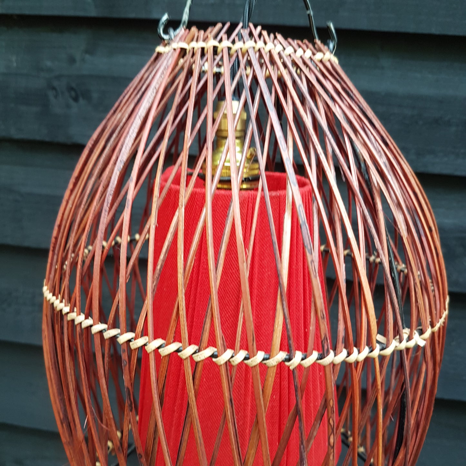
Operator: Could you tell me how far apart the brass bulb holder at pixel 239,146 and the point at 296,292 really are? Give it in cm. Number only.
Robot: 10.9
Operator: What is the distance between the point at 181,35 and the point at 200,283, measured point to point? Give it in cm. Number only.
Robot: 15.0
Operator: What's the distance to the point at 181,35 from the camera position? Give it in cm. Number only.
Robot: 34.0
